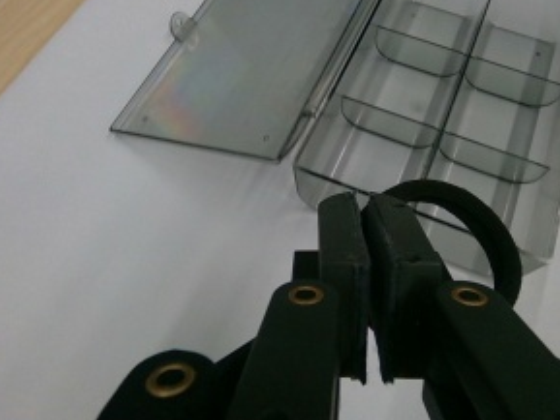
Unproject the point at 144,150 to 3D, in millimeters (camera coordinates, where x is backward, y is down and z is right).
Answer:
(-263, -36, -81)

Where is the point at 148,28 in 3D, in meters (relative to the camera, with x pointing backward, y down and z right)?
(-0.302, -0.128, -0.091)

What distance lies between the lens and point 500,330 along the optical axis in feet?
0.199

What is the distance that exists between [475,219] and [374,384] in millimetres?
122

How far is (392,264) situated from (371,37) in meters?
0.232

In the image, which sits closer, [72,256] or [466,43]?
[72,256]

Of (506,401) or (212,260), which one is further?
(212,260)

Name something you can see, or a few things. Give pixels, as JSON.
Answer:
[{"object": "ring", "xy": [483, 225]}]

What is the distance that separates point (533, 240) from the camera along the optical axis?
0.201 meters

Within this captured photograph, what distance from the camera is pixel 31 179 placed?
0.859 feet

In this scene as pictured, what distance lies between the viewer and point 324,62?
0.913 feet

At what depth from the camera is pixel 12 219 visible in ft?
0.829

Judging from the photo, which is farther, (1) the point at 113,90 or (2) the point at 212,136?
(1) the point at 113,90

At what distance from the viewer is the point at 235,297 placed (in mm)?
224

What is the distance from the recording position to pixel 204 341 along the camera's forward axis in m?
0.217

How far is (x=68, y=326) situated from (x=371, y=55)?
0.781 ft

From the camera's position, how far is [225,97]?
273 mm

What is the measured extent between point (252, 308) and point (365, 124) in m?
0.123
